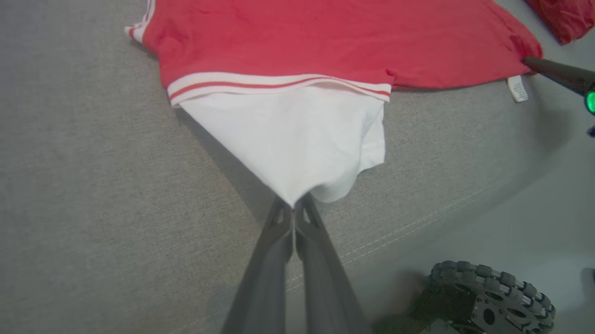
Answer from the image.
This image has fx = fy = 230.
What margin of depth does the point at 465,86 have over the point at 117,273?
Answer: 11.2 cm behind.
What margin of depth does the point at 304,52 have over the point at 211,112?
Answer: 4.5 cm behind.
What margin of depth does the point at 469,56 have over the point at 125,96?
Answer: 9.9 cm behind.
What's the depth to the point at 129,28?
Answer: Roughly 14.9 cm from the viewpoint.
The point at 117,273 to the point at 304,52, how far?
Answer: It's about 19.2 cm.
Could you work out the distance between the point at 469,56 and the point at 465,86?
Answer: The distance is about 4.2 cm.
How far is it from the point at 125,96 over to the point at 129,28?
Answer: I'd say 5.0 cm.
